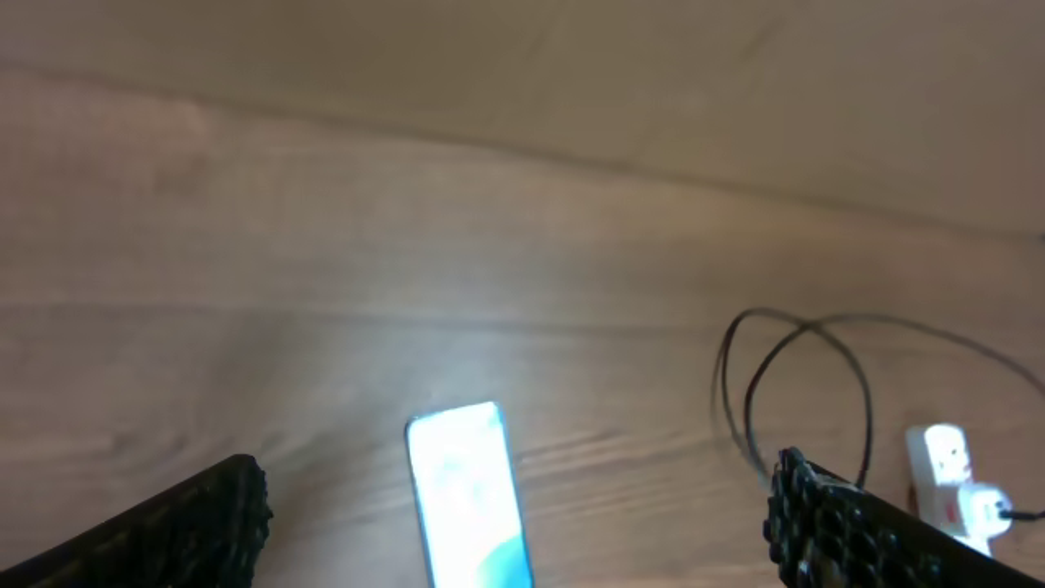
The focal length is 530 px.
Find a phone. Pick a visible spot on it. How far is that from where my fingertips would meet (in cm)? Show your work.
Where the fingertips would meet: pixel (518, 482), depth ≈ 9.5 cm
Phone: pixel (471, 500), depth ≈ 40.2 cm
Forward = object depth − fingertip depth = 40.2 − 9.5 = 30.7 cm
Right of the fingertips ≈ -3.9 cm
Down from the fingertips ≈ 12.2 cm
Total distance = √(forward² + right² + down²) = √(30.7² + (-3.9)² + 12.2²) = 33.3 cm
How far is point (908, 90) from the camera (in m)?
0.43
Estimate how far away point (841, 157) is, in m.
0.53
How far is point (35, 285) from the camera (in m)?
0.35
